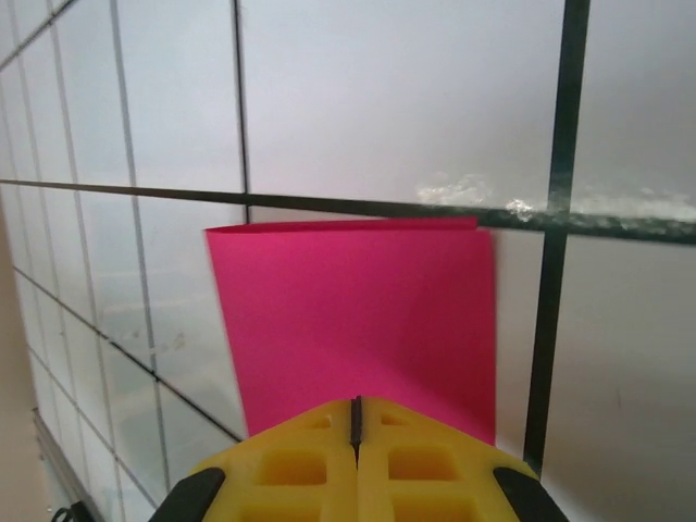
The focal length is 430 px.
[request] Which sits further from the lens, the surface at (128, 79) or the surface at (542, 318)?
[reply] the surface at (128, 79)
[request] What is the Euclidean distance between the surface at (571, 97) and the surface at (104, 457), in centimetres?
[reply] 40.9 cm
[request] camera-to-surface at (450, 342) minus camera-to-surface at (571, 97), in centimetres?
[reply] 2.3 cm
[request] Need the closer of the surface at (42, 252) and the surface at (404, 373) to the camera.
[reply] the surface at (404, 373)
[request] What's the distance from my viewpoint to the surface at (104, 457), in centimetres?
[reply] 34.9 cm
